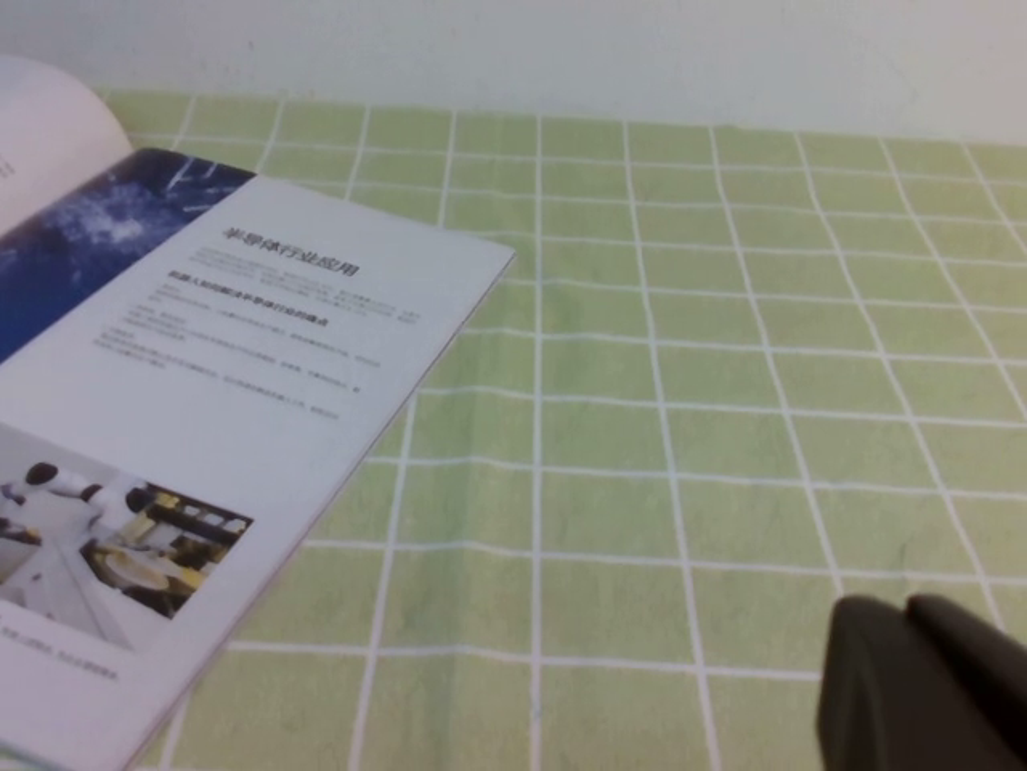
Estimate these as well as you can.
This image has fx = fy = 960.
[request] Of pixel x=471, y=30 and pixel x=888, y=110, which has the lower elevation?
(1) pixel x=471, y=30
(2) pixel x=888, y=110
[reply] 2
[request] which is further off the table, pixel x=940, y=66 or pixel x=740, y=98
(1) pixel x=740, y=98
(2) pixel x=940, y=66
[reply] 2
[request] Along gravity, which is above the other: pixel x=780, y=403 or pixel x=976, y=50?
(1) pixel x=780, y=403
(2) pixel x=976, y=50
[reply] 2
